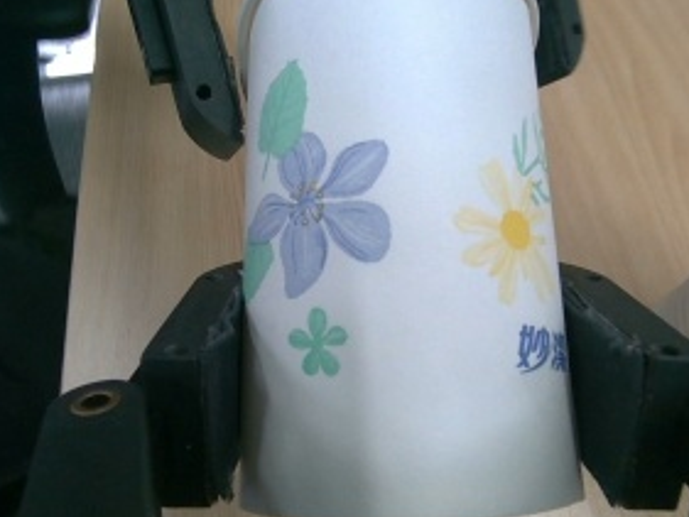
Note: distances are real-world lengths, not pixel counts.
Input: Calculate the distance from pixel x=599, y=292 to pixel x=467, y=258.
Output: About 0.028 meters.
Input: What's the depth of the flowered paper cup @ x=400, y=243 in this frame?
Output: About 0.076 meters.
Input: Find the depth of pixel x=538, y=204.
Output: About 0.085 meters.
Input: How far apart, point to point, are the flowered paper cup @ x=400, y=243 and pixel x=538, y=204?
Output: About 0.026 meters.
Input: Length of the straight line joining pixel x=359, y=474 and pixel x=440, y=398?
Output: About 0.015 meters.
